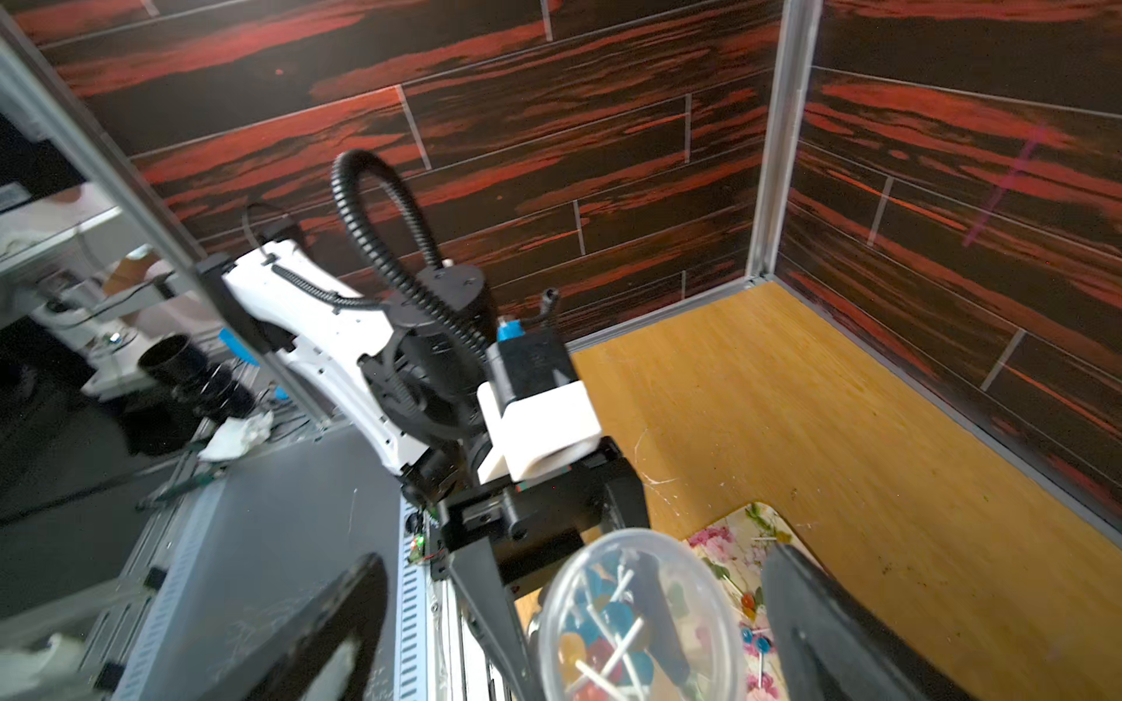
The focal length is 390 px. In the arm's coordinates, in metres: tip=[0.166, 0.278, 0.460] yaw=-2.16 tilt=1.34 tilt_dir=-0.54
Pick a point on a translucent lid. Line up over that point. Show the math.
Translucent lid: at (684, 658)
Where the gripper would land: (583, 606)
Offset right in the image: about 0.026 m
Offset up in the image: about -0.009 m
Image right, in the arm's axes = (cos(yaw), sin(yaw)) = (cos(-2.16), sin(-2.16)) = (-0.556, -0.831)
Image up, in the arm's axes = (-sin(yaw), cos(yaw)) = (0.831, -0.556)
Move = offset right * image right + offset up * image up = 0.026 * (-0.556, -0.831) + (-0.009) * (0.831, -0.556) = (-0.022, -0.017) m
Goal = tip + move = (0.166, 0.278) + (-0.022, -0.017) = (0.144, 0.261) m
Distance to move = sqrt((-0.022)^2 + (-0.017)^2) = 0.028 m
Lined up before the move (within 0.02 m)? 0.028 >= 0.02, so no
